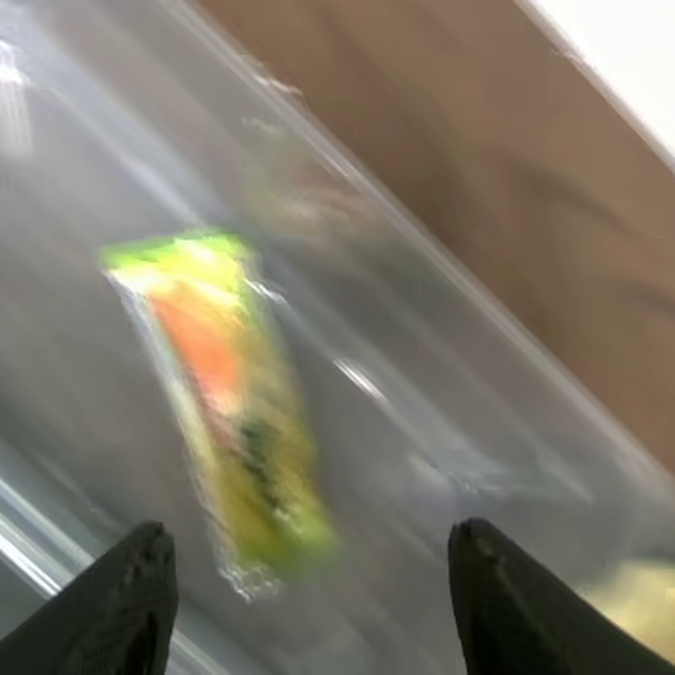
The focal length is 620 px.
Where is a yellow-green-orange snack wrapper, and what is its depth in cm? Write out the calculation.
Location: (182, 276)
Edges: (170, 238), (299, 569)
Apparent size = sqrt((299 - 170)^2 + (569 - 238)^2) = 355 px
True size ≈ 14.7 cm
Distance from the camera = focal length * true size / apparent size = 620 * 14.7 / 355 = 25.7 cm
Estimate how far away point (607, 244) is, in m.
0.340
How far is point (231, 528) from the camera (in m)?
0.244
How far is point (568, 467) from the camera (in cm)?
29.9
